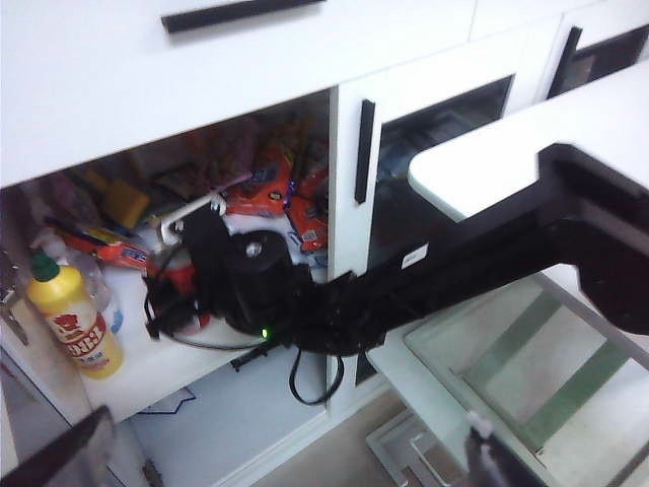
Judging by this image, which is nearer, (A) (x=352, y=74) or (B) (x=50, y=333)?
(A) (x=352, y=74)

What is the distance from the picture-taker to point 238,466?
98.9 cm

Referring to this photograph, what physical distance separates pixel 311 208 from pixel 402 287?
515mm

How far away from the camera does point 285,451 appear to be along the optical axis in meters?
1.057

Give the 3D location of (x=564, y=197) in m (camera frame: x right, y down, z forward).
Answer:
(0.145, -0.030, 0.290)

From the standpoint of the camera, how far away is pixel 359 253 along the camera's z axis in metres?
0.721

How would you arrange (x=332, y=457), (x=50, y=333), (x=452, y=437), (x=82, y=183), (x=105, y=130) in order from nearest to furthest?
(x=105, y=130) → (x=50, y=333) → (x=452, y=437) → (x=82, y=183) → (x=332, y=457)

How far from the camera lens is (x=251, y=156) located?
885mm

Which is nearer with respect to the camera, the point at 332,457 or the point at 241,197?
the point at 241,197

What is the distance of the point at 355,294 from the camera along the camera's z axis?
416 millimetres

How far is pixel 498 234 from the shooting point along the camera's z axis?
0.317 m

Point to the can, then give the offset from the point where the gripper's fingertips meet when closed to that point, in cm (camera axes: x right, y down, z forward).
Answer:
(183, 277), offset (-15.1, -0.3, 39.9)

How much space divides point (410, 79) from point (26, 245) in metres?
0.599

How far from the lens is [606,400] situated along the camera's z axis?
0.744 m

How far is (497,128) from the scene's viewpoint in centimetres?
64.8

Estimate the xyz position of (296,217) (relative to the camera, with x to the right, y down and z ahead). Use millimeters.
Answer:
(-69, -52, 870)

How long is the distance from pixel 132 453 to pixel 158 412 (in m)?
0.219

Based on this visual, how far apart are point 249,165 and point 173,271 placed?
1.376ft
